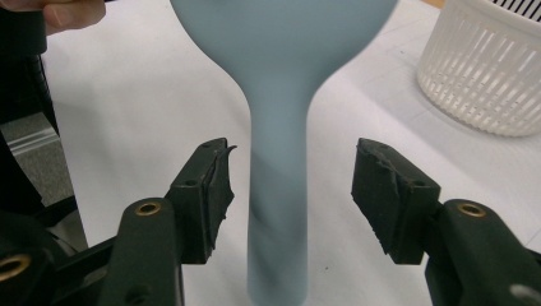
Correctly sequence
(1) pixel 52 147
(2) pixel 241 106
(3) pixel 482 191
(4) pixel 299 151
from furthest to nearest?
(1) pixel 52 147 > (2) pixel 241 106 > (3) pixel 482 191 > (4) pixel 299 151

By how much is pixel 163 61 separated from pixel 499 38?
11.84 inches

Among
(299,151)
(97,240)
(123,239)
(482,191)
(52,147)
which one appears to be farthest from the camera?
(52,147)

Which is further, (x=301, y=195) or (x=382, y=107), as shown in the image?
(x=382, y=107)

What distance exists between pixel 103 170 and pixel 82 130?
55 mm

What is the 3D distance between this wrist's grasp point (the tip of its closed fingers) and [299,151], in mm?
9

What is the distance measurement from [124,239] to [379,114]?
24.4cm

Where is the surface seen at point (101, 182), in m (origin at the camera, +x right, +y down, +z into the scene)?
(-0.128, 0.023, 0.209)

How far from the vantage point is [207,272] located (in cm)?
16.9

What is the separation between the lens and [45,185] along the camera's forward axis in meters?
0.973

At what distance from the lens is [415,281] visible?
0.548ft

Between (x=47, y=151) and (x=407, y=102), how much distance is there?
1.281 m

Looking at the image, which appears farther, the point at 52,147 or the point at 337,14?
the point at 52,147

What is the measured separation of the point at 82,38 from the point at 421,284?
42.0 centimetres

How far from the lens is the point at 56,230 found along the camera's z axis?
28.6 centimetres

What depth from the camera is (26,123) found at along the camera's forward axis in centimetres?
115.8

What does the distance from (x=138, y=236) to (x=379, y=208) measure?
0.069 metres

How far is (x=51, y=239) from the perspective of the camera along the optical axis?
0.272m

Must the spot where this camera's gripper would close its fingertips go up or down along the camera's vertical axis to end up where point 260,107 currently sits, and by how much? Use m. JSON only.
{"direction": "up", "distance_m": 0.021}

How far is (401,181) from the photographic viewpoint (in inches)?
3.07

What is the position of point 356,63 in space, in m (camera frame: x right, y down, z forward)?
(0.097, -0.100, 0.309)

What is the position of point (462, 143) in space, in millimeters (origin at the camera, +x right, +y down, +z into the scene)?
(165, -8, 236)

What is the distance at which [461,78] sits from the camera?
228 mm

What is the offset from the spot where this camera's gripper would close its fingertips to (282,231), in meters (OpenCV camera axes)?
(-0.003, 0.027, 0.007)

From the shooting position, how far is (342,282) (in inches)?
6.55

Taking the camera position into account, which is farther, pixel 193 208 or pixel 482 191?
pixel 482 191

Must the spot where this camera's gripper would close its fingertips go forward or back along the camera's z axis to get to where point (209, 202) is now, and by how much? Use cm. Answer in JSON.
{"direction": "back", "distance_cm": 3.2}
